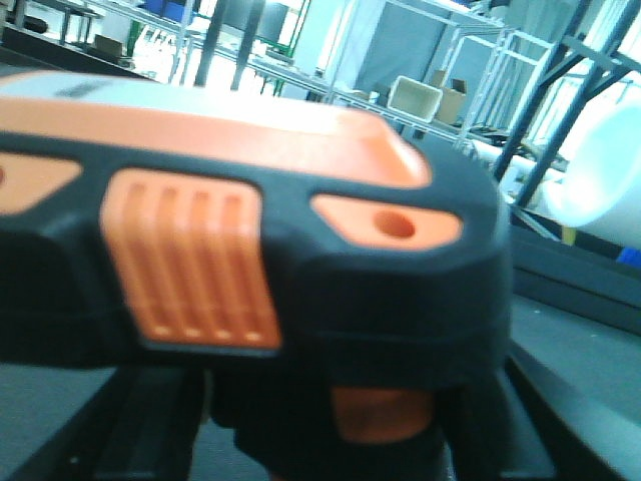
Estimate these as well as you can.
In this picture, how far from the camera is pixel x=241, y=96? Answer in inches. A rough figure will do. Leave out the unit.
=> 4
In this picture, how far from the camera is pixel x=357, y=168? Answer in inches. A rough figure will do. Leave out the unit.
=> 3
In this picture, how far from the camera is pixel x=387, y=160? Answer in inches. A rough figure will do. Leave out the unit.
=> 3
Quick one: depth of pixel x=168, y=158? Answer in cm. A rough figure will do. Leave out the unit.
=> 7
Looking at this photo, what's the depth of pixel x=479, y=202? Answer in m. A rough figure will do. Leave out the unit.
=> 0.07
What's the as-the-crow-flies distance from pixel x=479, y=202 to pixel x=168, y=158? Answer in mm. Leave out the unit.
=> 41
